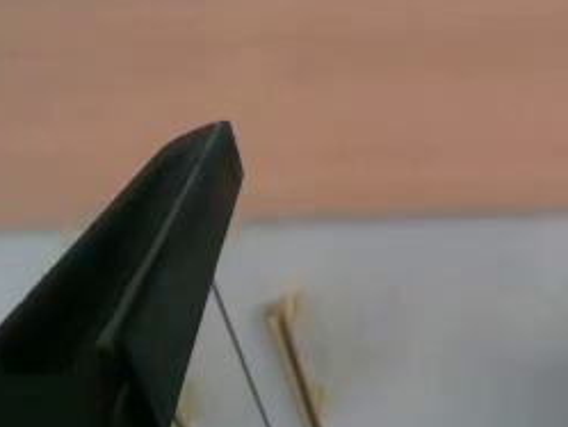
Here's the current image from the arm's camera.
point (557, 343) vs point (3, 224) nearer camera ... Point (3, 224).
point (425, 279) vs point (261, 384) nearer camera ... Point (425, 279).
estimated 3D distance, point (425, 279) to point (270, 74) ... 134 millimetres.
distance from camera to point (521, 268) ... 357 millimetres.
